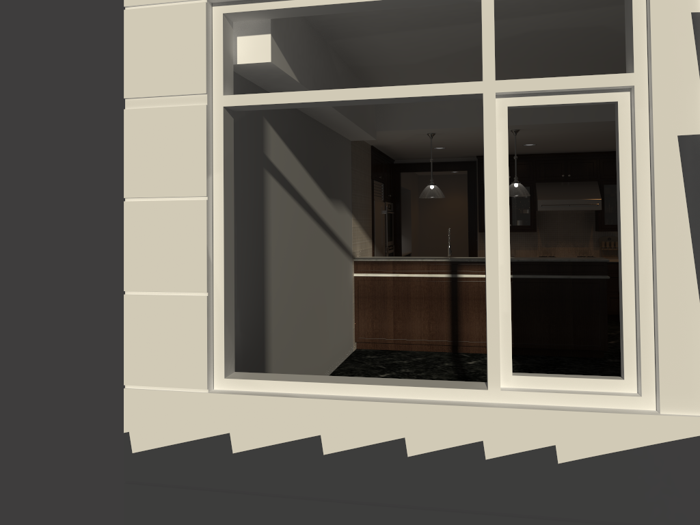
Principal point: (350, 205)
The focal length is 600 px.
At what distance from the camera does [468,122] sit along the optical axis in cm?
688

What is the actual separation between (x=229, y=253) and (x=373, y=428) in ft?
4.11

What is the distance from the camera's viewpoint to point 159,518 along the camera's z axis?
3377mm

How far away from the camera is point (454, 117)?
692cm

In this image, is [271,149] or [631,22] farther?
[271,149]

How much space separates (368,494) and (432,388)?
0.64 m

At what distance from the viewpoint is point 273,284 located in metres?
4.48

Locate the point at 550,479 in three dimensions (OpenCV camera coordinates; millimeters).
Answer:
(985, 1346, 2963)

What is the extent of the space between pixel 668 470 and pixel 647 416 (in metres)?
0.27

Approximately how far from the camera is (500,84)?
10.3ft

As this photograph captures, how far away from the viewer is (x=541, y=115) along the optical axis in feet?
22.0

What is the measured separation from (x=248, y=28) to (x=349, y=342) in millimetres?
4248

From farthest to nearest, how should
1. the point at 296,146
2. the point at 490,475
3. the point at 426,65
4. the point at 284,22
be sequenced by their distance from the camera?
the point at 426,65 → the point at 296,146 → the point at 284,22 → the point at 490,475

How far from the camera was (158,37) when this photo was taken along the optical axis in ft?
11.3

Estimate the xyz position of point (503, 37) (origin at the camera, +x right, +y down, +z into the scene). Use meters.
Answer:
(1.24, -1.35, 4.88)

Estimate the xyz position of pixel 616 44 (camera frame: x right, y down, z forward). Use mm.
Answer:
(2255, -1358, 5099)

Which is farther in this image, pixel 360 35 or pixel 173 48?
pixel 360 35

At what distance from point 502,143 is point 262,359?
2.27 m

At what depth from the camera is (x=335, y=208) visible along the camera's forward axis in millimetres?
6396

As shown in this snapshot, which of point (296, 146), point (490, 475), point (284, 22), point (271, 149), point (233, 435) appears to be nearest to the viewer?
point (490, 475)

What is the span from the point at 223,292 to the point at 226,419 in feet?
2.27

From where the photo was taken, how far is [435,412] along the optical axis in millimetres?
3078

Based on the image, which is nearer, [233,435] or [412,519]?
[412,519]
